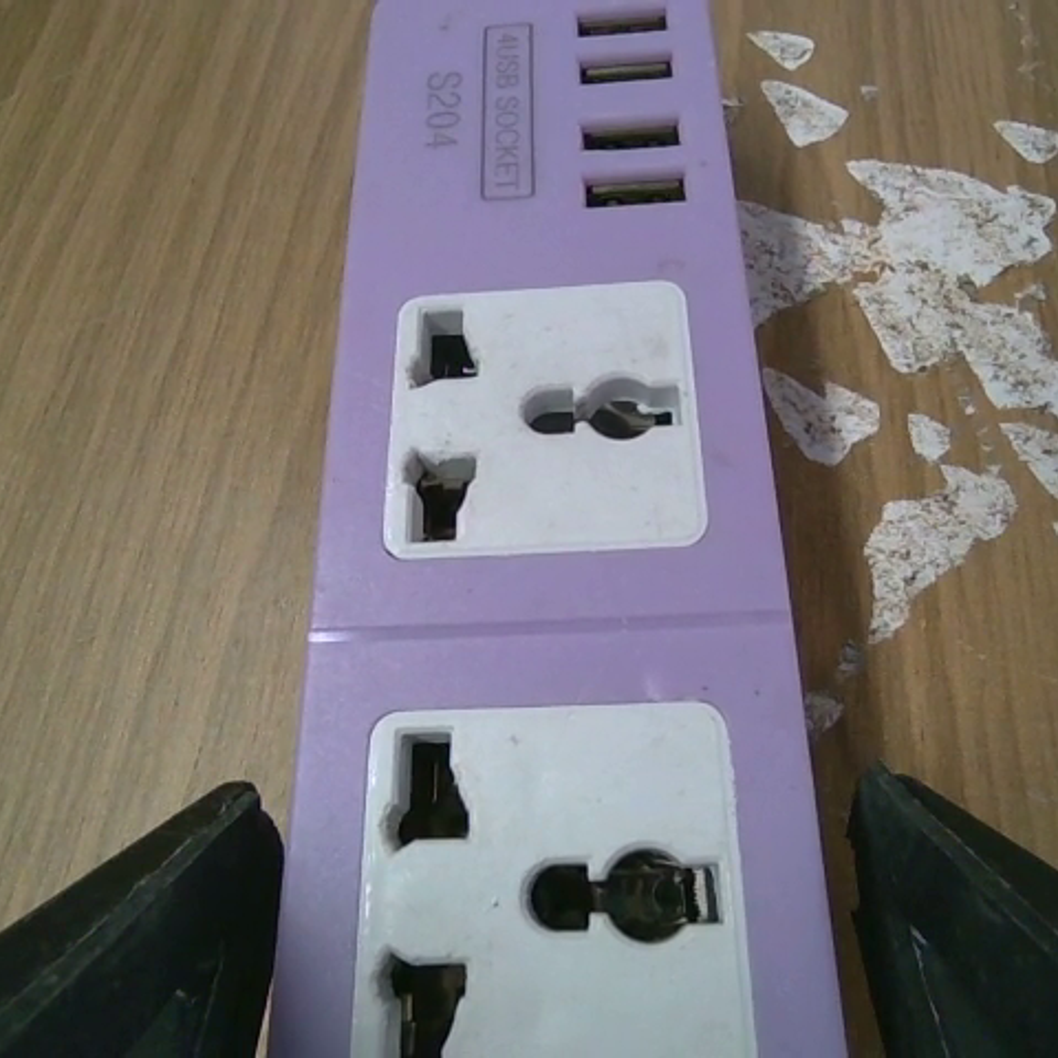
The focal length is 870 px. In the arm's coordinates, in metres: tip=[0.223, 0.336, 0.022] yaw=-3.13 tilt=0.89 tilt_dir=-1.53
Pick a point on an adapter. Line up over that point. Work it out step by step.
Adapter: at (552, 854)
Going straight down, the gripper lands at: (567, 828)
Error right in the image ≈ -0.001 m
Error up in the image ≈ -0.004 m
Image right, in the arm's axes = (cos(yaw), sin(yaw)) = (cos(-3.13), sin(-3.13)) = (-1.000, -0.012)
Image up, in the arm's axes = (-sin(yaw), cos(yaw)) = (0.012, -1.000)
Move = error right * image right + error up * image up = -0.001 * (-1.000, -0.012) + (-0.004) * (0.012, -1.000) = (0.001, 0.004) m
New position = tip + move = (0.223, 0.336) + (0.001, 0.004) = (0.224, 0.340) m
Distance to move = sqrt(0.001^2 + 0.004^2) = 0.004 m
Lined up already (within 0.02 m)? 0.004 < 0.02, so yes
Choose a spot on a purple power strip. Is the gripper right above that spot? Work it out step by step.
Purple power strip: at (483, 210)
Going straight down, the gripper lands at: (567, 828)
Error right in the image ≈ -0.009 m
Error up in the image ≈ 0.071 m
Image right, in the arm's axes = (cos(yaw), sin(yaw)) = (cos(-3.13), sin(-3.13)) = (-1.000, -0.012)
Image up, in the arm's axes = (-sin(yaw), cos(yaw)) = (0.012, -1.000)
Move = error right * image right + error up * image up = -0.009 * (-1.000, -0.012) + 0.071 * (0.012, -1.000) = (0.010, -0.071) m
New position = tip + move = (0.223, 0.336) + (0.010, -0.071) = (0.233, 0.265) m
Distance to move = sqrt(0.010^2 + (-0.071)^2) = 0.072 m
Lined up (within 0.02 m)? 0.072 >= 0.02, so no
